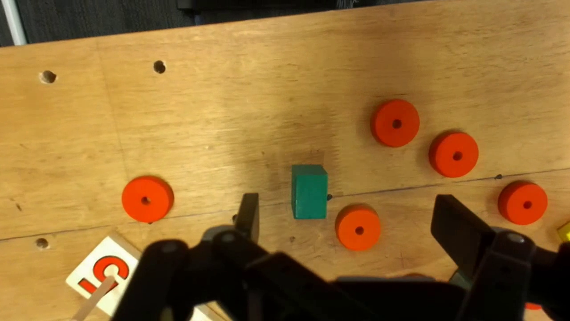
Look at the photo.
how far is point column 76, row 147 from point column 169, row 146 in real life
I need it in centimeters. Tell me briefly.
I'd say 7.1 cm.
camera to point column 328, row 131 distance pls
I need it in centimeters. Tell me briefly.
Looks like 25.8 cm.
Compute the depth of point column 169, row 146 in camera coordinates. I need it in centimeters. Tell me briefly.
25.5 cm, roughly.
